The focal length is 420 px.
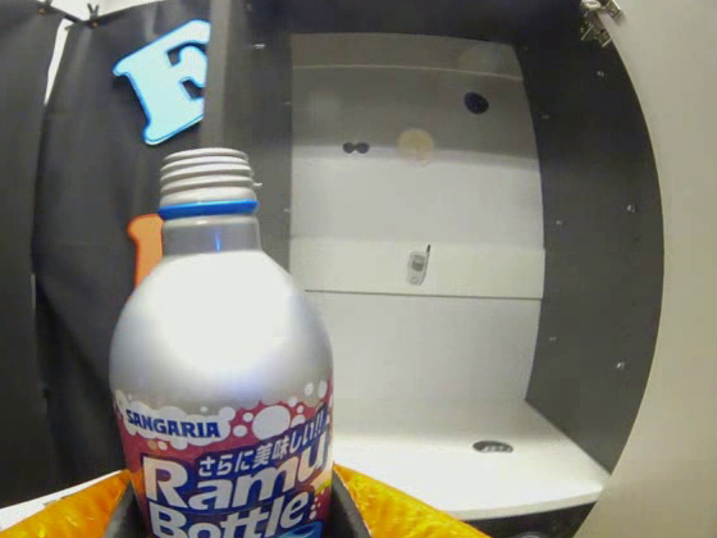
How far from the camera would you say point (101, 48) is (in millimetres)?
767

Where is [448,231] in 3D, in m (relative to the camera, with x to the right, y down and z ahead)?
(0.122, -0.057, 0.537)

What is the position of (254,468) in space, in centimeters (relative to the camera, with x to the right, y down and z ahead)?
(-2.1, 5.1, 7.9)

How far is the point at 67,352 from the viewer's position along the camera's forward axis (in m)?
0.71

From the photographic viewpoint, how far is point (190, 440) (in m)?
0.07

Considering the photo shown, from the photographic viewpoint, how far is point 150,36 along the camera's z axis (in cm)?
77.9

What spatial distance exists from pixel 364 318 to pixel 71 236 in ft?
2.24

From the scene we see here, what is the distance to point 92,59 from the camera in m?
0.76

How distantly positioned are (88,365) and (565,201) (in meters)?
0.94

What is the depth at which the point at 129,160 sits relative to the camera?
2.465 feet

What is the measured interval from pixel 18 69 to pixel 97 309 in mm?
697

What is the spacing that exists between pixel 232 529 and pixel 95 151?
94.4 centimetres

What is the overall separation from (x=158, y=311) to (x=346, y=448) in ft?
1.10

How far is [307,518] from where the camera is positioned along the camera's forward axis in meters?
0.09

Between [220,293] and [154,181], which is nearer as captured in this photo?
[220,293]

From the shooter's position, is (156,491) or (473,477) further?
(473,477)

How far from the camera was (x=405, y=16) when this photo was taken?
0.47m

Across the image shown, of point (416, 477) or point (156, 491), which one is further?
point (416, 477)

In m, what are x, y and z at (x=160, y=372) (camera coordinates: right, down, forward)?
(-0.041, 0.025, 0.076)

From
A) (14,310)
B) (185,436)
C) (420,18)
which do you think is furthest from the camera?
(14,310)

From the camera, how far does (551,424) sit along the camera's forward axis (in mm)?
428

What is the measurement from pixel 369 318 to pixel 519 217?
0.26 metres

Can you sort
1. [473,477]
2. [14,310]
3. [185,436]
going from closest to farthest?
[185,436] < [473,477] < [14,310]
